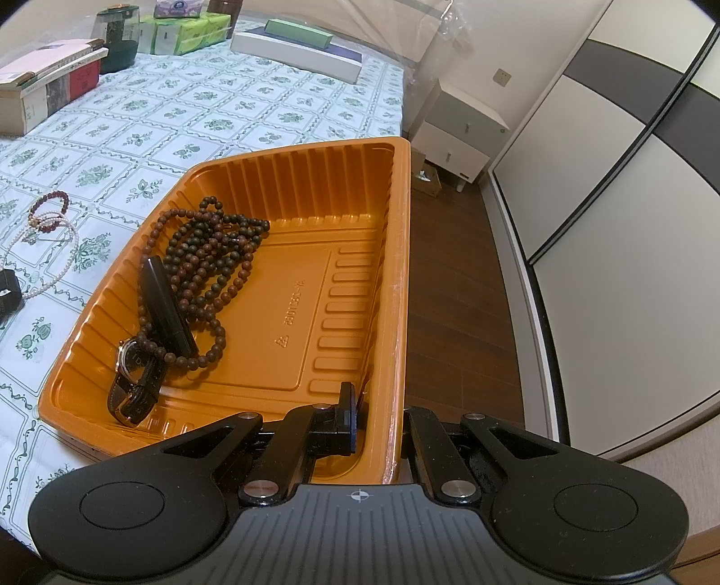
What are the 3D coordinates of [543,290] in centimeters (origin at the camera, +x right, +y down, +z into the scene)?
(71.1, -7.9, 117.8)

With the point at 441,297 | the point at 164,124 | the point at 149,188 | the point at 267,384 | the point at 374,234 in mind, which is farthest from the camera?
the point at 441,297

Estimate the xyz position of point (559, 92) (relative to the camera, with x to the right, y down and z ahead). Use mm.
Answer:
(1052, -1161, 1266)

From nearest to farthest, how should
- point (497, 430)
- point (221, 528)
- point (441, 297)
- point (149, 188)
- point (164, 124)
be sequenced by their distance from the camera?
point (221, 528) → point (497, 430) → point (149, 188) → point (164, 124) → point (441, 297)

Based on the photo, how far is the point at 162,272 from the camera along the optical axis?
0.657 ft

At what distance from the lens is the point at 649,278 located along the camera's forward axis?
702mm

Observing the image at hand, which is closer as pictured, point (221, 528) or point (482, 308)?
point (221, 528)

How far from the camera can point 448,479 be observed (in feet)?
0.184

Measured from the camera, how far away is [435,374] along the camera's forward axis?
981 mm

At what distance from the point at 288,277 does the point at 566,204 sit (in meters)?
1.320

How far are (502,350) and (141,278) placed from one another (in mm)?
1168

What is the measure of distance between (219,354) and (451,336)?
96.7 cm

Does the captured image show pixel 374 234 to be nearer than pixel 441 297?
Yes

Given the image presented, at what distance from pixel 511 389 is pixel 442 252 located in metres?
0.607

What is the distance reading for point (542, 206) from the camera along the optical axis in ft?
4.230

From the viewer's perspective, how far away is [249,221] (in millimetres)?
278

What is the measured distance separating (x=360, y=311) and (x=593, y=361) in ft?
3.164

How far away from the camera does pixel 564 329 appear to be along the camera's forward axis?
1014 mm

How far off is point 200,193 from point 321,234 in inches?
5.03

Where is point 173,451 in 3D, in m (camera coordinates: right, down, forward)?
(-0.042, 0.031, 0.061)

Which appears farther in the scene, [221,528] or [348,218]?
[348,218]

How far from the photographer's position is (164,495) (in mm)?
44

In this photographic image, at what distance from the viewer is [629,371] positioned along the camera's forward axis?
70.2 cm
